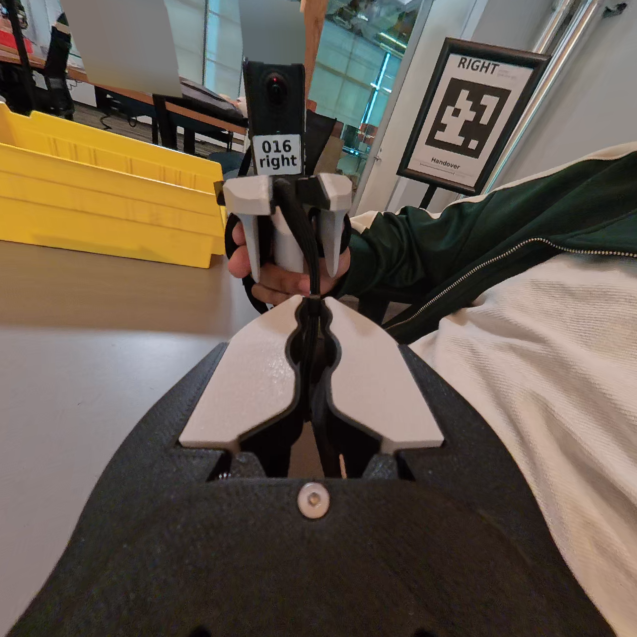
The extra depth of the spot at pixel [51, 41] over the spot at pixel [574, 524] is 2092 mm.
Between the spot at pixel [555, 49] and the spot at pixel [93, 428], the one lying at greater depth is the spot at pixel [555, 49].
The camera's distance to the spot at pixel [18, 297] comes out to 236 mm.
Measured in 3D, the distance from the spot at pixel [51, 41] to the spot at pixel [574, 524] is 4027 mm.
